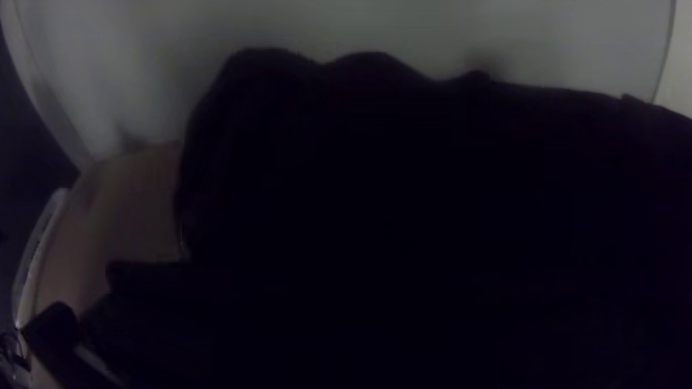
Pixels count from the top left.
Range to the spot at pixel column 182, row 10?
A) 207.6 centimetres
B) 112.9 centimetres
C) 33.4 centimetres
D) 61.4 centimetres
C
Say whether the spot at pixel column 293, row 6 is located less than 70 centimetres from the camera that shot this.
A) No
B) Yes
B
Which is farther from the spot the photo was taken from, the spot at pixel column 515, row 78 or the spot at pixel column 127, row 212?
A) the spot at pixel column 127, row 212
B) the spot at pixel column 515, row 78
B
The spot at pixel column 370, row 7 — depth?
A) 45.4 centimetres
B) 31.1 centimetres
B
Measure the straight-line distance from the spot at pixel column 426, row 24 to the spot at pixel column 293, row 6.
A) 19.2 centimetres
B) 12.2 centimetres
A
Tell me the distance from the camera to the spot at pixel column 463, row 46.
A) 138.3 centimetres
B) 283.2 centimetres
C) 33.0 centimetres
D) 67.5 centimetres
C
